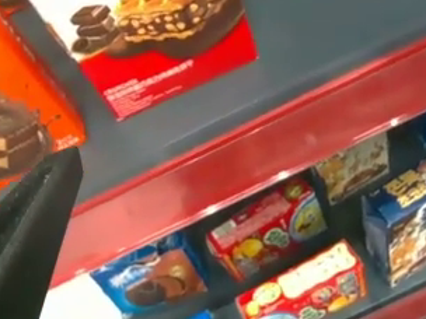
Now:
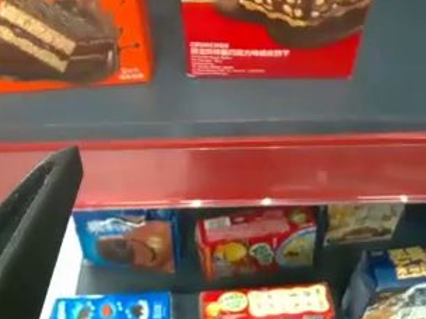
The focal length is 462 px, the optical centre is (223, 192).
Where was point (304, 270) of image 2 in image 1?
[322, 235]
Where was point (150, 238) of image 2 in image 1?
[171, 269]
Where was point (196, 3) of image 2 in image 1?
[91, 58]
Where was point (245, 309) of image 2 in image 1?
[281, 296]
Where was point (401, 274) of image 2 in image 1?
[404, 203]
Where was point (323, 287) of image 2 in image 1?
[342, 244]
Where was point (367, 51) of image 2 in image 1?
[266, 25]
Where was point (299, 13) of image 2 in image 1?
[182, 25]
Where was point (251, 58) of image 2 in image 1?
[162, 81]
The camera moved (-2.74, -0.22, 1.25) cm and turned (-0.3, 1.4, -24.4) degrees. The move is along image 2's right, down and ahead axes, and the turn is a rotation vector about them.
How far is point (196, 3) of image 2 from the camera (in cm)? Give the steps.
Same point in image 1: (91, 58)
Lens distortion: small
Without the rotation = (91, 58) rotated by (0.3, -1.4, 24.4) degrees = (147, 9)
Shift in x = 147 - 196 = -49 px
Pixels from centre = 147 - 223 = -76 px
Depth = (focal length * move right - pixels from centre * move ahead) / shift = (462 * (-2.74) - (-76) * 1.25) / (-49) = (-1265.88 - (-95)) / (-49) = -1170.88 / (-49) = 23.9 cm
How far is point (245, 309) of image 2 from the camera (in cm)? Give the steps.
Same point in image 1: (281, 296)
Lens distortion: small
Without the rotation = (281, 296) rotated by (0.3, -1.4, 24.4) degrees = (222, 306)
Shift in x = 222 - 245 = -23 px
Pixels from centre = 222 - 223 = -1 px
Depth = (focal length * move right - pixels from centre * move ahead) / shift = (462 * (-2.74) - (-1) * 1.25) / (-23) = (-1265.88 - (-1.25)) / (-23) = -1264.63 / (-23) = 55.0 cm
